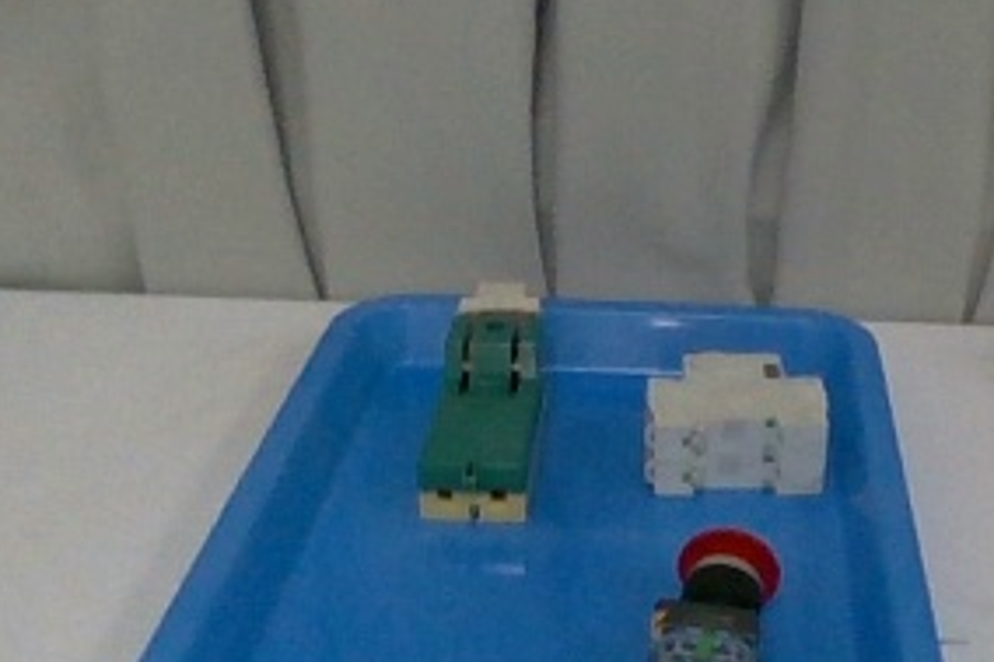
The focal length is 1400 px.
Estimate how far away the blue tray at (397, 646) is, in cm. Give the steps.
Actual size ≈ 26.2 cm
Edge pixels: (211, 532), (917, 560)
Size in pixels = √((917 − 211)² + (560 − 532)²) = 707 px
Distance from the camera = focal length × actual size / size in pixels = 1400 × 26.2 / 707 = 51.9 cm
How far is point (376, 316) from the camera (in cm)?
68.9
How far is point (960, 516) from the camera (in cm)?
60.2
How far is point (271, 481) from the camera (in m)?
0.547
